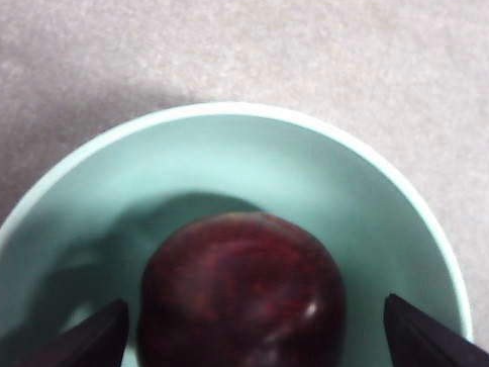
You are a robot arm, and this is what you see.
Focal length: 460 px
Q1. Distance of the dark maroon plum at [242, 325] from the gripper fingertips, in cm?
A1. 1.9cm

